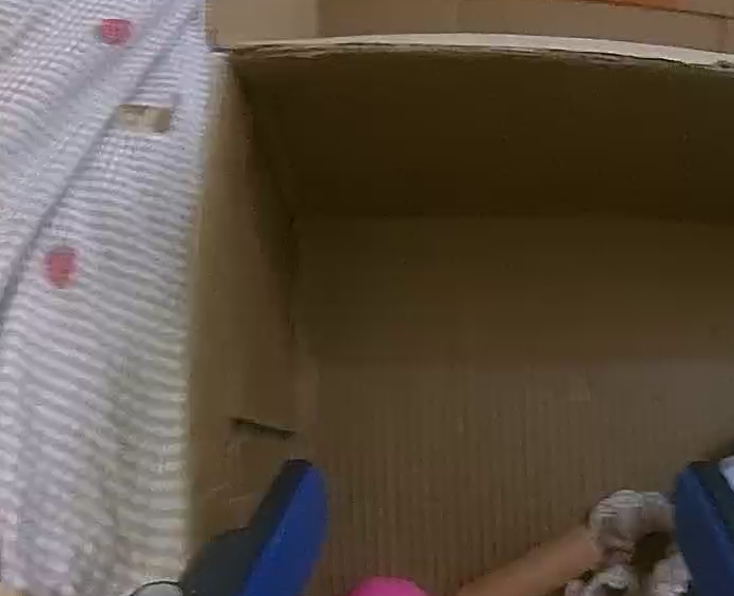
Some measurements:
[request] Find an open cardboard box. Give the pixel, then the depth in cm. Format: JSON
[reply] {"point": [614, 277], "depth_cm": 23.2}
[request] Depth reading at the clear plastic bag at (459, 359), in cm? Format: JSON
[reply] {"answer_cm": null}
